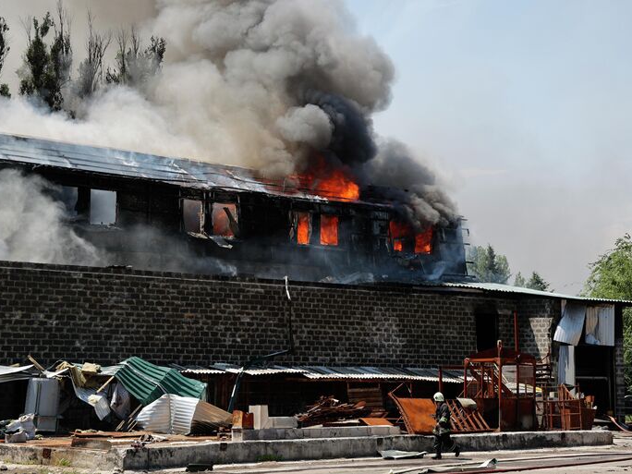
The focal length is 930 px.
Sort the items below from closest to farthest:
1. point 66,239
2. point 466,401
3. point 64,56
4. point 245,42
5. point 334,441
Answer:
point 334,441 < point 466,401 < point 66,239 < point 245,42 < point 64,56

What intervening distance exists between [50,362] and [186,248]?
379 inches

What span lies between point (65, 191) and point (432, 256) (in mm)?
15458

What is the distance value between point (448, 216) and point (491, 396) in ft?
50.2

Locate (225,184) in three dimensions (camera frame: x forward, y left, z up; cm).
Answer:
(3462, 334, 195)

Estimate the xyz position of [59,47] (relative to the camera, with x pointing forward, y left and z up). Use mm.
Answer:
(54502, 14987, 11072)

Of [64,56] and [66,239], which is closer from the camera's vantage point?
[66,239]

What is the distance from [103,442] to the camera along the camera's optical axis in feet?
59.3

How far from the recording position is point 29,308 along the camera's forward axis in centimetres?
2414

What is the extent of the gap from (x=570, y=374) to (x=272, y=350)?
10506mm

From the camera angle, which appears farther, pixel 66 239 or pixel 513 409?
pixel 66 239

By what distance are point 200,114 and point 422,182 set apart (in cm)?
1025

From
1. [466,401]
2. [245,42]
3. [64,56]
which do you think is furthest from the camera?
[64,56]

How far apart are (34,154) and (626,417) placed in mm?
27485

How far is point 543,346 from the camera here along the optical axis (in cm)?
3150

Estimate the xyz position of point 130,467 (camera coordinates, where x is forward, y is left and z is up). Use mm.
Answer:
(15806, 3140, -3900)

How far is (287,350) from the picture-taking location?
27.7 meters

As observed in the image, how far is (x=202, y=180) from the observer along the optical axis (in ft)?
112

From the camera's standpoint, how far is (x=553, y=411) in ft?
87.8

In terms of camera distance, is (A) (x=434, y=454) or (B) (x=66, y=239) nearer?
(A) (x=434, y=454)

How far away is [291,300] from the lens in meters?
28.5

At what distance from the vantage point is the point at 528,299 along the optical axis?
3239cm

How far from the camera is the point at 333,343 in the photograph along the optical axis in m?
29.0
